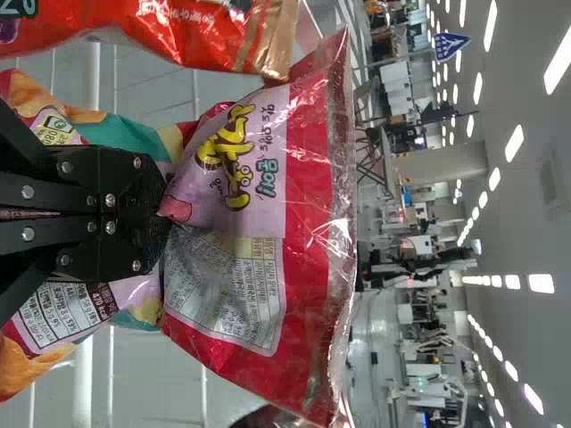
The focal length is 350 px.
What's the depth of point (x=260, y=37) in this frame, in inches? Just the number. 7.6
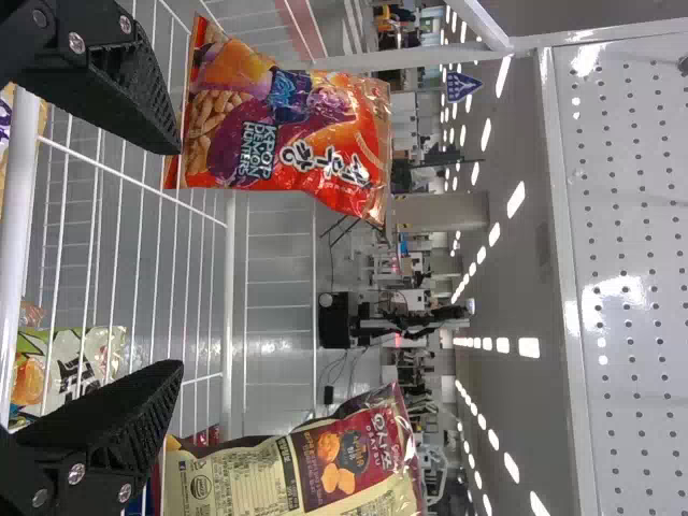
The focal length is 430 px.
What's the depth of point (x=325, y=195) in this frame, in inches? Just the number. 16.1
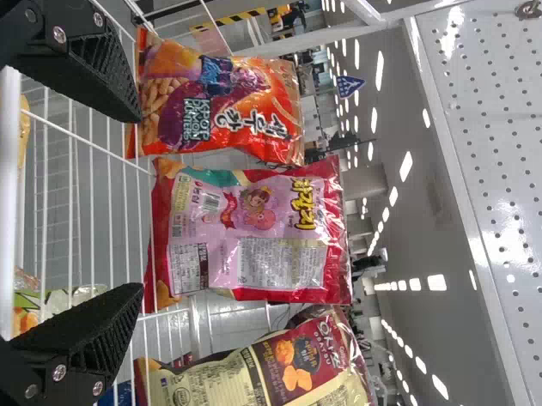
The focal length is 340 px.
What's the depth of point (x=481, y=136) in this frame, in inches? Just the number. 15.7
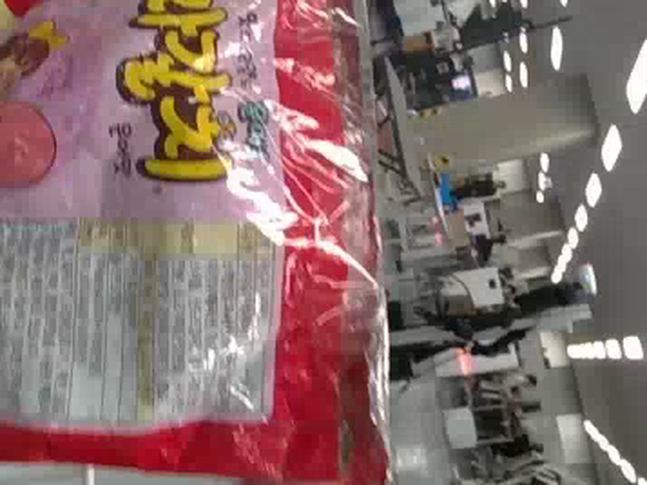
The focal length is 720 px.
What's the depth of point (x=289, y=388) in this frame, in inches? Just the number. 7.9
